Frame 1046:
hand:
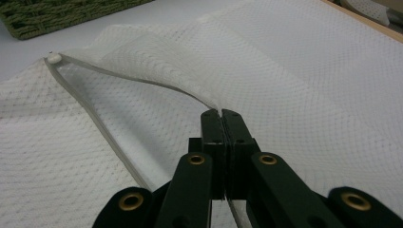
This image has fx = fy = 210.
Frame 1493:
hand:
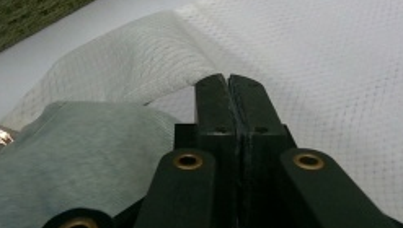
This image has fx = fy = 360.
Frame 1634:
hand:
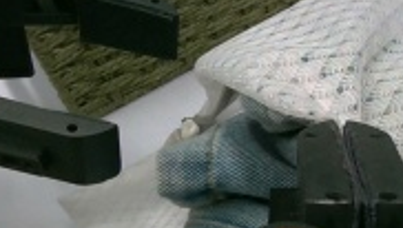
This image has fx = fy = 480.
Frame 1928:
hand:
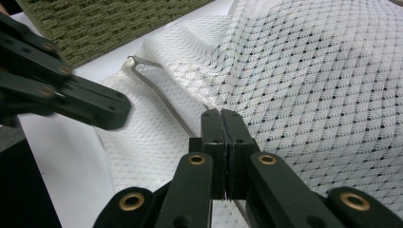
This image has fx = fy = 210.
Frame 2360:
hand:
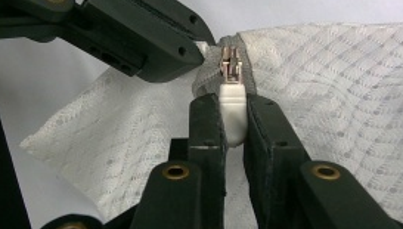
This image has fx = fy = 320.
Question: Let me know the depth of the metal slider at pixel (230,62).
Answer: Its depth is about 9.1 cm.

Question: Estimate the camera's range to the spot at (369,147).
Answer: About 14.7 cm from the camera.

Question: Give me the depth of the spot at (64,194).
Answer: About 13.8 cm.

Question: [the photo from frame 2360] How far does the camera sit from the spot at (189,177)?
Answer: The camera is 6.7 cm from the spot at (189,177).

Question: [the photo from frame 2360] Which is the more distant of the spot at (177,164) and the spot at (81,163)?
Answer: The spot at (81,163) is further away.

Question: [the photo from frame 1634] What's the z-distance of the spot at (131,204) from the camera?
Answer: Its depth is about 27.7 cm.

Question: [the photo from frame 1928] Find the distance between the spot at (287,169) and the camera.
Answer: The spot at (287,169) sits about 6.4 cm away.

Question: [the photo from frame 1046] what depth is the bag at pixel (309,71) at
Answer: 25.7 cm.

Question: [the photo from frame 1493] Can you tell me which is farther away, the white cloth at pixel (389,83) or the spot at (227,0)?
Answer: I'd go with the spot at (227,0).

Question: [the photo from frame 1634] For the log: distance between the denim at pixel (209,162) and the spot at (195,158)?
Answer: Approximately 0.4 cm.

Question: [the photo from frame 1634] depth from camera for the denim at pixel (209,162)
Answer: Estimated at 13.4 cm.

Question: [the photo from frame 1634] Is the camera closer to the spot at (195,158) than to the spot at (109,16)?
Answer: yes

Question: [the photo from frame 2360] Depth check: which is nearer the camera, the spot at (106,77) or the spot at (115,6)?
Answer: The spot at (115,6) is the nearer one.

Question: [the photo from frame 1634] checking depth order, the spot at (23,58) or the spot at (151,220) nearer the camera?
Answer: I'd say the spot at (23,58).

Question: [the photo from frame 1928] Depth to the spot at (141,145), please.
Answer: 21.1 cm or so.

